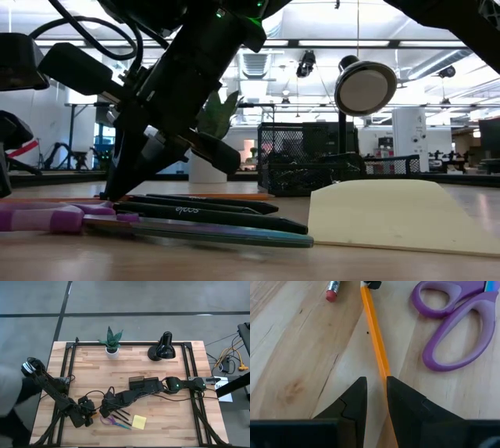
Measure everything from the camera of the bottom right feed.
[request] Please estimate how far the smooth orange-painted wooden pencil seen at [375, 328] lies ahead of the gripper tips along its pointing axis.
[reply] 0.029 meters
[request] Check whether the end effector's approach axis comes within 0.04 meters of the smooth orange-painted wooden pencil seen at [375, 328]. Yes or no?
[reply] yes
